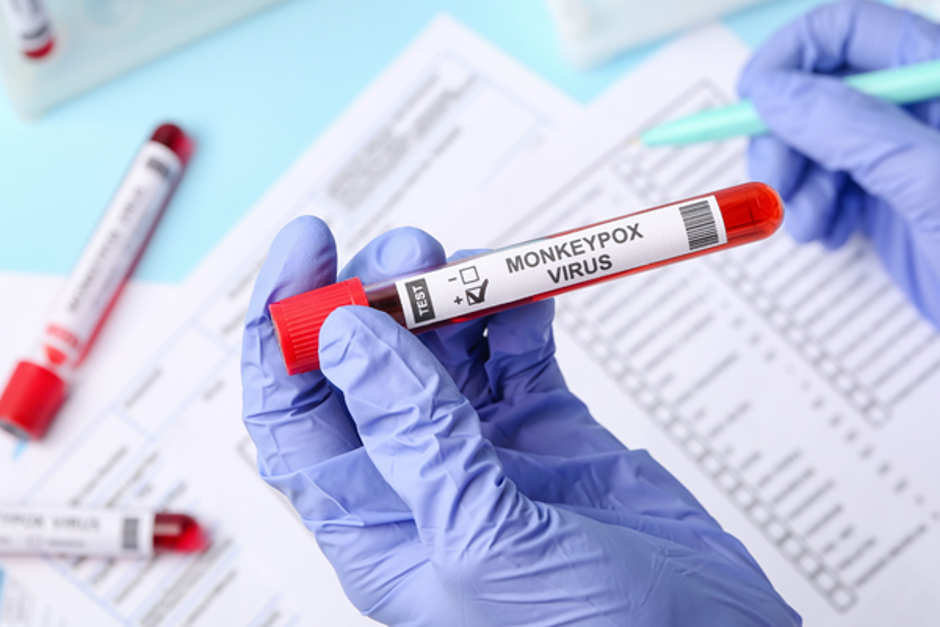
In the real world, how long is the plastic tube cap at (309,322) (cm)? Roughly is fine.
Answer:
2
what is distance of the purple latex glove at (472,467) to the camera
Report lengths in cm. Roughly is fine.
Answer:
20
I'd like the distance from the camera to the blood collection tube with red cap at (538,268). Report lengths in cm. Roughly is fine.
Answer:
20
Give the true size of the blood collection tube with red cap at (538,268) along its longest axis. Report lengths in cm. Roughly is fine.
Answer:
10
